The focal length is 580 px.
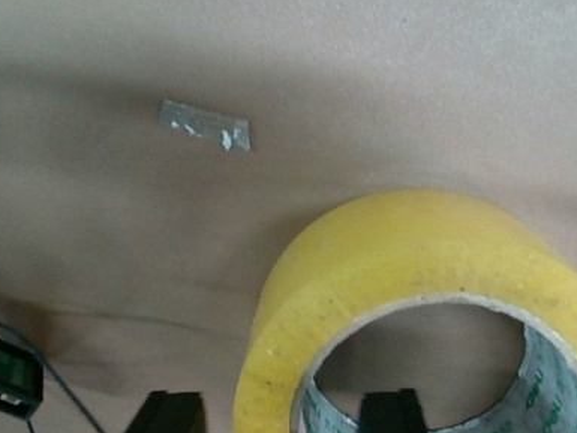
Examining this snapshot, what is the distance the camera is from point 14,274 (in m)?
0.198

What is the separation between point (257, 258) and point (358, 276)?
6.7 centimetres

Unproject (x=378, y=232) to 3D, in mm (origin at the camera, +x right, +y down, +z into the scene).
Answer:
(22, 4, 142)

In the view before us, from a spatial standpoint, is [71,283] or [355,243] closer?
[355,243]

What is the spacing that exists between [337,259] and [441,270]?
0.079 feet

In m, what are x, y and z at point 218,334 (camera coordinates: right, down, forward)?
(-0.024, 0.041, 0.201)

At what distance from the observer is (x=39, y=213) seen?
0.626 feet

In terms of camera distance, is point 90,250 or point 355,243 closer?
point 355,243

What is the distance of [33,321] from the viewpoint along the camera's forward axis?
203mm

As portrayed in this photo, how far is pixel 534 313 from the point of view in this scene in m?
0.130

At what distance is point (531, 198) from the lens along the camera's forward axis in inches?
7.16

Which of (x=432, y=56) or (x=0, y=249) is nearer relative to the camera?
(x=432, y=56)

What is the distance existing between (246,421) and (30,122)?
0.112 metres

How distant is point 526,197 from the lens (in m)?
0.182

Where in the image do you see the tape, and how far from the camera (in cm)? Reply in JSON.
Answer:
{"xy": [433, 253], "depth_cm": 12.7}

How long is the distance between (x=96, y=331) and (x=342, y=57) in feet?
0.405

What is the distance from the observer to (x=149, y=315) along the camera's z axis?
20.0cm

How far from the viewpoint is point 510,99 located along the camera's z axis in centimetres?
17.3
